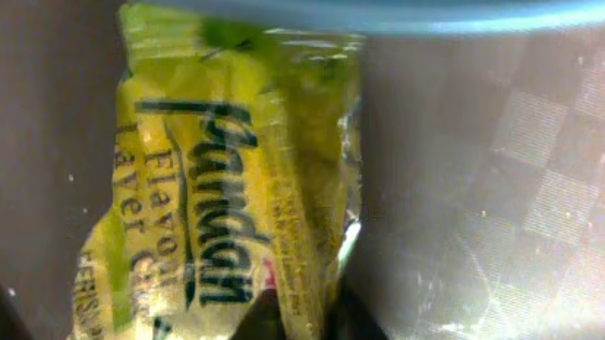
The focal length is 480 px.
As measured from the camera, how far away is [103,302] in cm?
8.9

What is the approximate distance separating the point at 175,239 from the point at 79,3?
48 mm

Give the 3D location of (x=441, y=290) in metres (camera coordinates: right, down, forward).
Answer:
(0.028, 0.024, 0.097)

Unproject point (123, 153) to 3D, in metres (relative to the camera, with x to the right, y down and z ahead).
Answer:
(-0.032, -0.003, 0.084)

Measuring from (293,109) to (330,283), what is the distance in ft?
0.107

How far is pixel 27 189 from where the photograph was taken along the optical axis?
0.094 meters

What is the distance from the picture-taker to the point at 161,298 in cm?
8.7

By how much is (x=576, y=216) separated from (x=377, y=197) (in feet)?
0.130

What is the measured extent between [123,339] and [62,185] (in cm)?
3.2

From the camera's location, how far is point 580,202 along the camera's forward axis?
0.093 meters

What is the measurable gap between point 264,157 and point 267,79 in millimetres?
13

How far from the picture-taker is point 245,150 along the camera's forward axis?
82 mm

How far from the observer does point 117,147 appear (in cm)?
8.4

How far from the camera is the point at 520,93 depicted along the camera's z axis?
9.0 cm

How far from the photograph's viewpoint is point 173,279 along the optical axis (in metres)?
0.087

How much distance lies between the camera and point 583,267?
0.315 ft

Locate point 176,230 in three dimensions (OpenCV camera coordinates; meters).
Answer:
(-0.022, 0.011, 0.085)

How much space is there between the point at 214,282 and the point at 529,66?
7.1 cm
